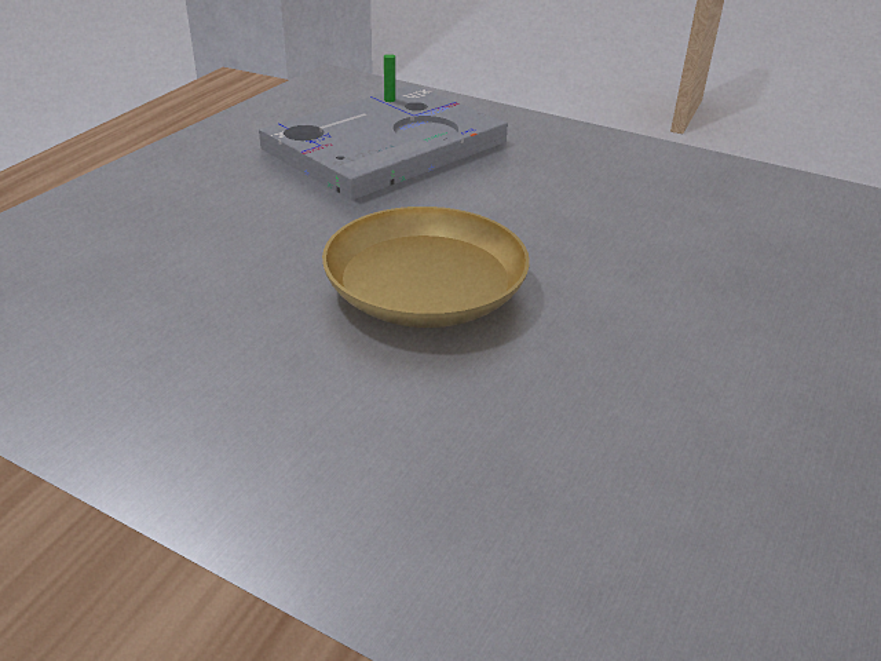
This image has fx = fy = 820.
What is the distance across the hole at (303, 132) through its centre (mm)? Approximately 23 millimeters.
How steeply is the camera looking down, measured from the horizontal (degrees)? Approximately 36 deg.
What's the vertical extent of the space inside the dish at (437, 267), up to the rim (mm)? Approximately 12 millimeters.
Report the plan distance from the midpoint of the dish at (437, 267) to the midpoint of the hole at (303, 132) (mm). Approximately 157 millimeters.
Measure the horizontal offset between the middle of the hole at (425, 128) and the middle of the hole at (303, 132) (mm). Approximately 72 millimeters.
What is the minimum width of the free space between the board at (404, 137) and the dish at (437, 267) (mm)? Approximately 44 millimeters.
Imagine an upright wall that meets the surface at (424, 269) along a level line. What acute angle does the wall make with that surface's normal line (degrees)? Approximately 0 deg.
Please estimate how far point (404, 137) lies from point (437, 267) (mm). Approximately 140 millimeters.
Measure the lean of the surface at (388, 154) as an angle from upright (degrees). Approximately 90 deg.
